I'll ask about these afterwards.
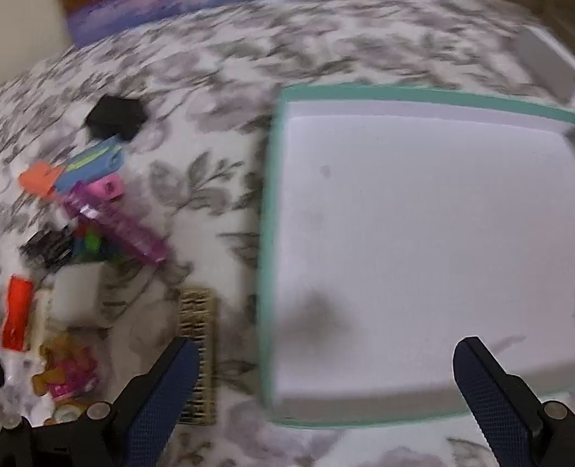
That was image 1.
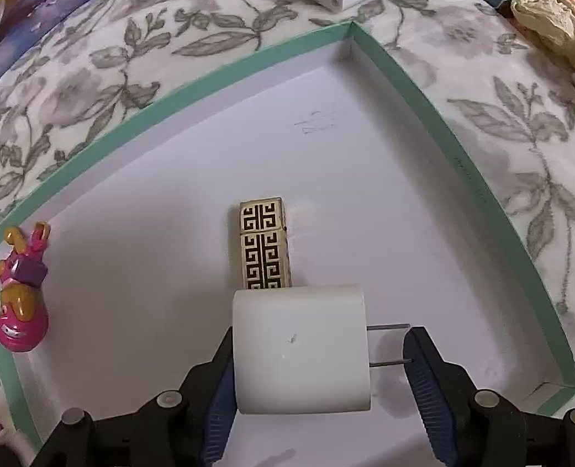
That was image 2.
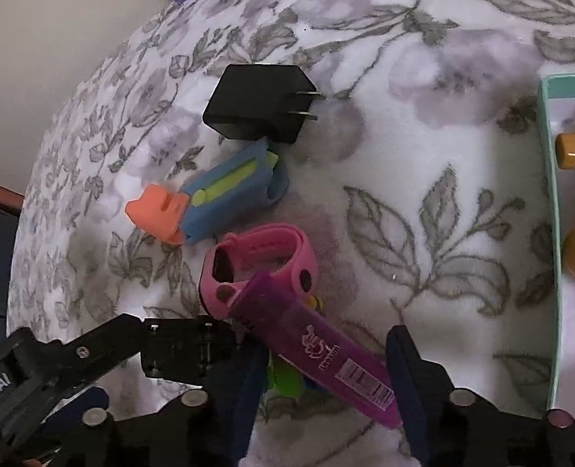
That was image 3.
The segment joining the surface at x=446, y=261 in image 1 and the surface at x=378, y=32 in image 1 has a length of 28.3 cm.
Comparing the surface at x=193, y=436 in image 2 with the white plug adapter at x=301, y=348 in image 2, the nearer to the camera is the surface at x=193, y=436 in image 2.
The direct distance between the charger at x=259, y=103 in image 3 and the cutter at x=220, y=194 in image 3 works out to 5.2 cm.
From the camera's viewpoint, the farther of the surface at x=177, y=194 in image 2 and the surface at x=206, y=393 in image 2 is the surface at x=177, y=194 in image 2.
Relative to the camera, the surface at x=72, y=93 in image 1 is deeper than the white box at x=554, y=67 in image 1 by 9.7 cm.
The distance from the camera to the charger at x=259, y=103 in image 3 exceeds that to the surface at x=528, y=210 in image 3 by 5.9 cm.
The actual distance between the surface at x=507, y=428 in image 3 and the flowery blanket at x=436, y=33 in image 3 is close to 17.5 cm.
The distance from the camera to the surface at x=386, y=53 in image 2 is 16.0 cm.
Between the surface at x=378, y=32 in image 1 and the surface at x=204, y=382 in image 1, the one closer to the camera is the surface at x=204, y=382 in image 1.
